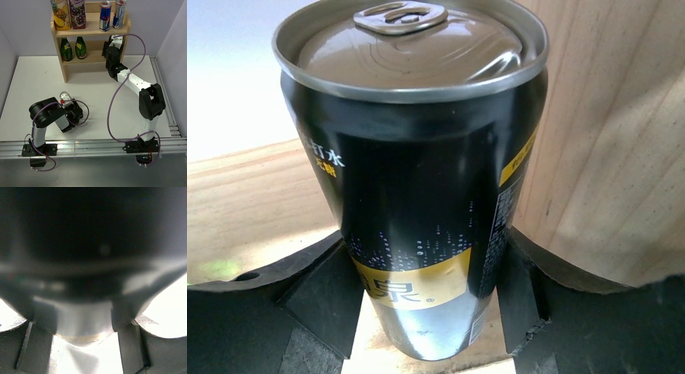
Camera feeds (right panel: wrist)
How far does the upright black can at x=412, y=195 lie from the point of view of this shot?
About 6.2 centimeters from the camera.
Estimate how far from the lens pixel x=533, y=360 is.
Maybe 7.9 centimeters.
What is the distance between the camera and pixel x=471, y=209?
About 6.9 centimeters from the camera.
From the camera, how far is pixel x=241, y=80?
The camera is 23.2 centimeters from pixel x=241, y=80.
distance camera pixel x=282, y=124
It's roughly 26.6 centimeters from the lens.
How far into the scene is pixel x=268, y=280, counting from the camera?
Somewhere near 6.9 centimeters.
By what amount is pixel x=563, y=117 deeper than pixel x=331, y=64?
5.9 centimeters behind.
